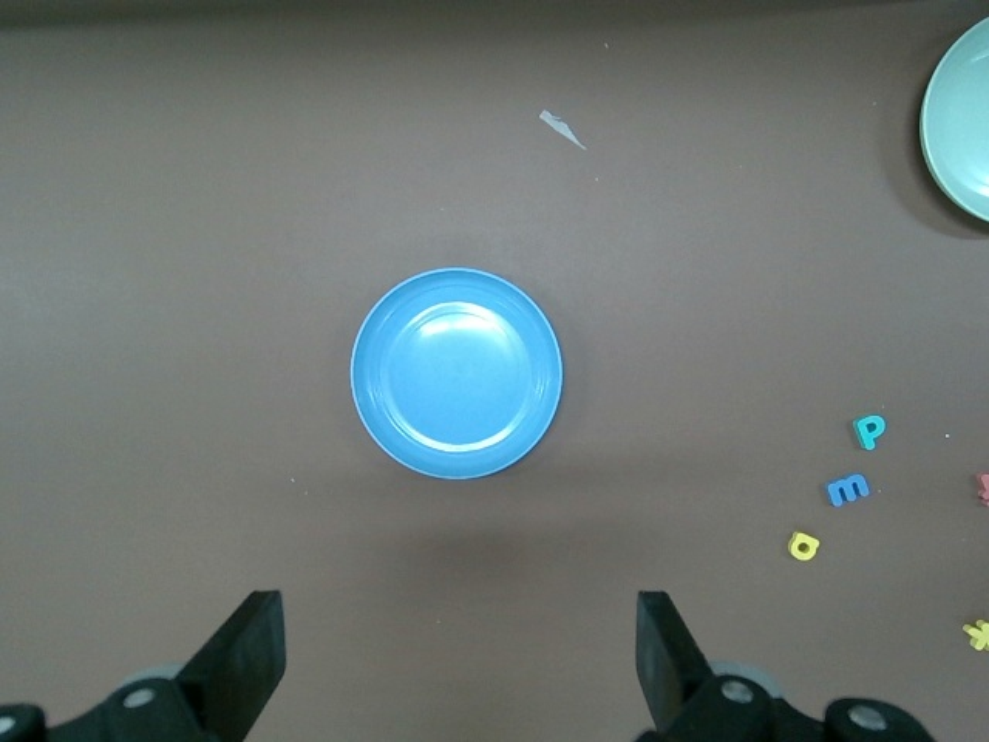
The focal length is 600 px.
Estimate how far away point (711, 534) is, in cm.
58.6
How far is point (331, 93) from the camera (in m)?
0.570
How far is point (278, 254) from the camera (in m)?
0.580
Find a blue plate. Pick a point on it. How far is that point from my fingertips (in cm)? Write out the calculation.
Where the fingertips would meet: at (461, 604), depth ≈ 16.4 cm
Blue plate: at (455, 364), depth ≈ 57.7 cm
Ahead = object depth - fingertip depth = 57.7 - 16.4 = 41.3 cm
Right of the fingertips ≈ -3.2 cm
Down from the fingertips ≈ -7.5 cm
Distance = sqrt(ahead^2 + right^2 + down^2) = sqrt(41.3^2 + (-3.2)^2 + (-7.5)^2) = 42.1 cm
